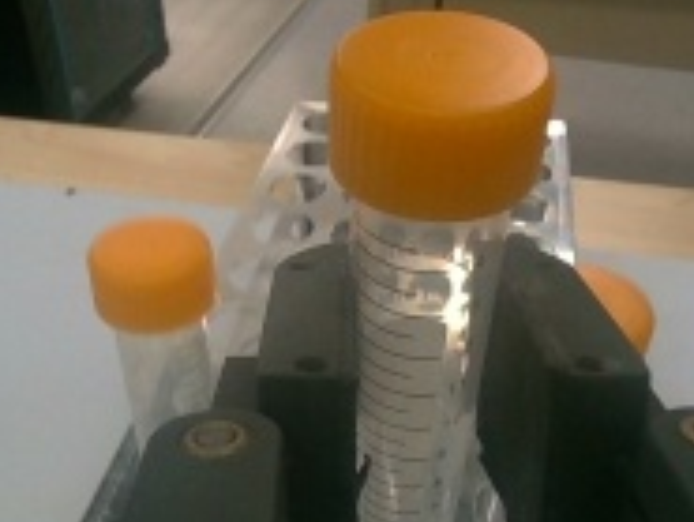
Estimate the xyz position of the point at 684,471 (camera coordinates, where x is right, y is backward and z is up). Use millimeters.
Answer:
(28, -66, -17)

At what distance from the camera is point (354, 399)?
2.94 inches

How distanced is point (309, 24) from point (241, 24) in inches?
7.94

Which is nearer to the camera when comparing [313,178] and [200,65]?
[313,178]

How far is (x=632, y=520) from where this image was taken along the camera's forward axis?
75mm

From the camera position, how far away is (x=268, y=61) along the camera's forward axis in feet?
7.473

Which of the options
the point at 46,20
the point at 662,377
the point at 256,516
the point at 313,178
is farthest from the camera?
the point at 46,20

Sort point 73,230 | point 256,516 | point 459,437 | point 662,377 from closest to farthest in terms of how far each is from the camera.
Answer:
point 256,516 → point 459,437 → point 662,377 → point 73,230

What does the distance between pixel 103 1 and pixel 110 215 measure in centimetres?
150.0

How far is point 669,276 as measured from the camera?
1.162 ft

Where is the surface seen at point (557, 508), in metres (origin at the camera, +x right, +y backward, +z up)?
(0.020, -0.077, -0.024)

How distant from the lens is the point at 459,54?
6.7 centimetres

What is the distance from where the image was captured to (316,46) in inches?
93.40

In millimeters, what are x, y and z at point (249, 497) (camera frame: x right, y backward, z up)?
(-8, -64, -19)

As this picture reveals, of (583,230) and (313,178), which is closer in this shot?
(313,178)

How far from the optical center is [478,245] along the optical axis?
7.2cm

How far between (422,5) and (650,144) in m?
0.752

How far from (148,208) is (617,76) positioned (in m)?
2.051

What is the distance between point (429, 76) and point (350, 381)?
2.8cm

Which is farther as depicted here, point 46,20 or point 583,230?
point 46,20

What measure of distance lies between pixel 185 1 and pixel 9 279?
2.469 m

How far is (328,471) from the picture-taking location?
76 millimetres

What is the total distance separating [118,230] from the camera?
14.2cm
